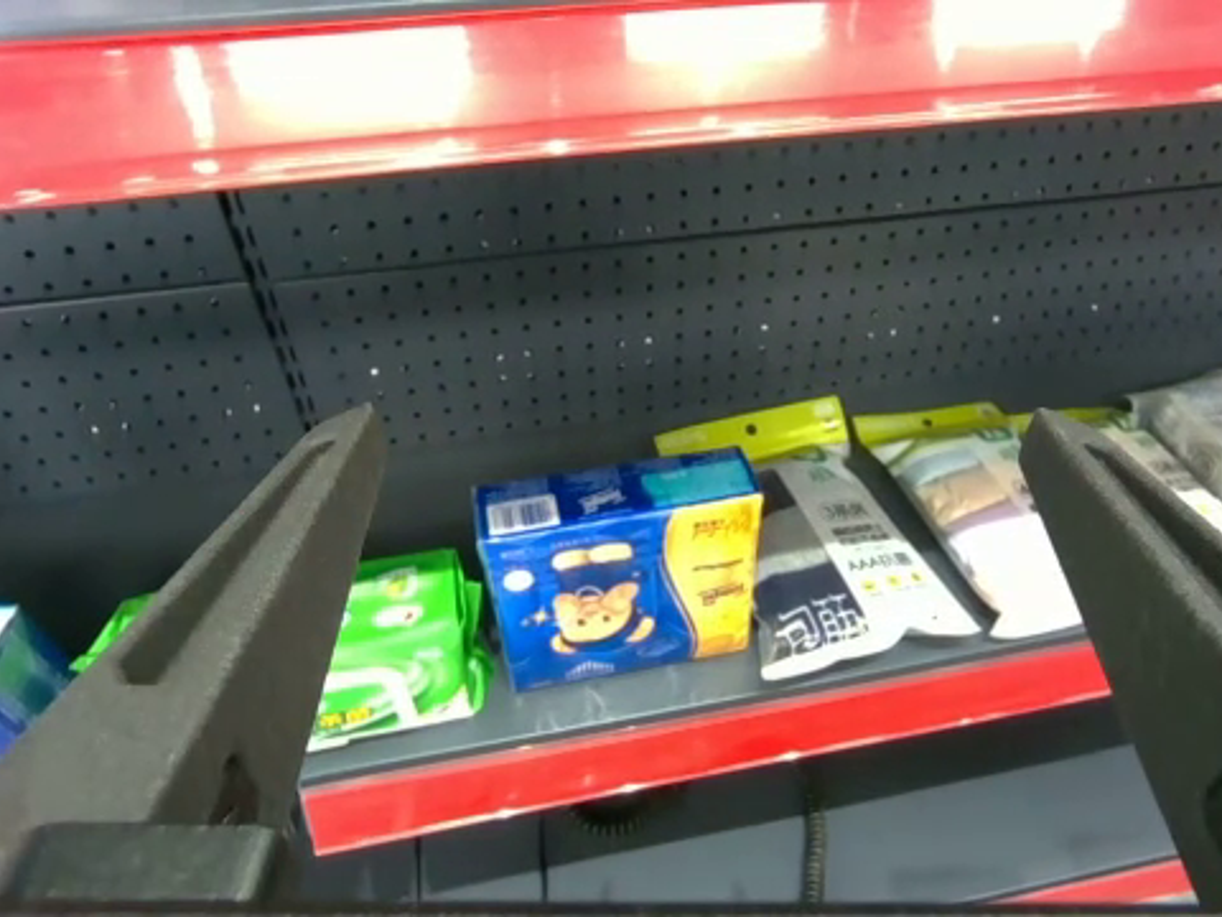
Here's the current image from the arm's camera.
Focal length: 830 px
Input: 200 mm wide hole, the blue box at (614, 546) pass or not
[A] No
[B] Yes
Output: B
